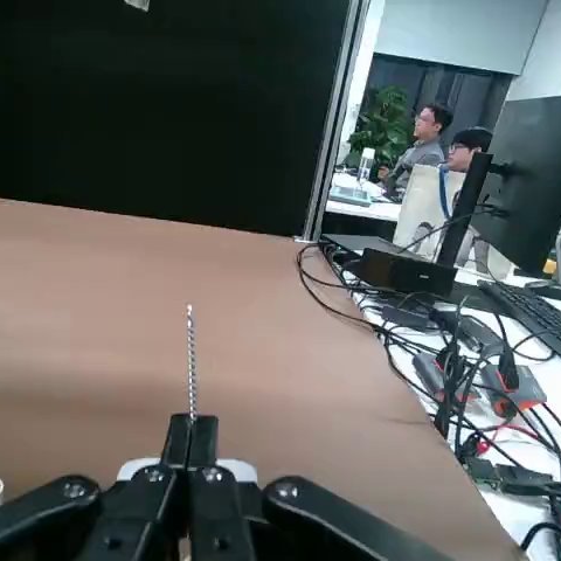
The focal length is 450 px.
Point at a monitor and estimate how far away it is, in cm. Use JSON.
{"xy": [542, 139], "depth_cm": 86.1}
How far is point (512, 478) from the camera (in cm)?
49.0
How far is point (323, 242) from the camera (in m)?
1.260
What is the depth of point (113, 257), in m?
0.976
